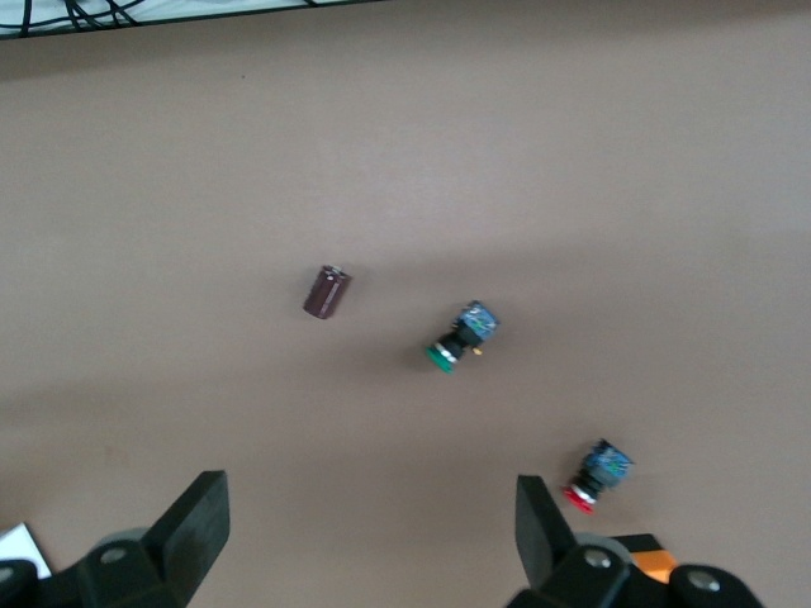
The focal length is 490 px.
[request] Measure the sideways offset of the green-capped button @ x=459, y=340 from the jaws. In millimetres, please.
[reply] right 67mm
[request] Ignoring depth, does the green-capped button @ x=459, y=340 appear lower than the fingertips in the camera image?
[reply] no
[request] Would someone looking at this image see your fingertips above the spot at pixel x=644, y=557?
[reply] yes
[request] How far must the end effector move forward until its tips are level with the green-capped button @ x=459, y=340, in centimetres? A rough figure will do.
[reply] about 35cm
